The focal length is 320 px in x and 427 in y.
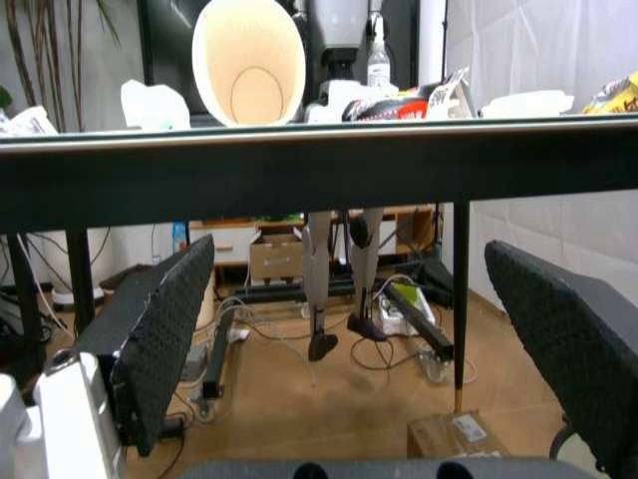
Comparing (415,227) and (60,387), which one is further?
(415,227)

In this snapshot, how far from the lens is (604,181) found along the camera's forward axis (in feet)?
0.890

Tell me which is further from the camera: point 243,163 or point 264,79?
point 264,79

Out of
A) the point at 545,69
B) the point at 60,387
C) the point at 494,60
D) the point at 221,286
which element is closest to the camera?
the point at 60,387

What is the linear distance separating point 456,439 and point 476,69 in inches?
63.82

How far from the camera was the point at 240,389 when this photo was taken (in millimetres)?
1409

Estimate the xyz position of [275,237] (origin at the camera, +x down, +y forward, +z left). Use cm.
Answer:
(-2.8, 224.9, 27.8)

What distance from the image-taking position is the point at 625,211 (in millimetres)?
1156

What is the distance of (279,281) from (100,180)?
2.000 m

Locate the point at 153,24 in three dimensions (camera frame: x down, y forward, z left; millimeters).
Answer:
(-1128, 2218, 1125)

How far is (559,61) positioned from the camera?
1.321 metres

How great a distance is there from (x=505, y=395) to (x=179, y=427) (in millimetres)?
1295

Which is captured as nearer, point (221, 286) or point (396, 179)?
point (396, 179)

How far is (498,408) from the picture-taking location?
49.41 inches

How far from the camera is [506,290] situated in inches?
4.51

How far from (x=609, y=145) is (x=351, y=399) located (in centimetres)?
121.3

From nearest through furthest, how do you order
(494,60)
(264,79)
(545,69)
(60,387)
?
1. (60,387)
2. (264,79)
3. (545,69)
4. (494,60)

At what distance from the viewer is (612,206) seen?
1193mm

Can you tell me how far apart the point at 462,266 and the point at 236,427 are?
92.0cm

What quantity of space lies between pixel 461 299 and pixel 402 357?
0.591 metres

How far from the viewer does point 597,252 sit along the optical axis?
1.258m

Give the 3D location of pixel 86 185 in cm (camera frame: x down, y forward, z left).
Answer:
(-2.8, 21.2, 15.2)

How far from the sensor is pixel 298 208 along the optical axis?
240 millimetres
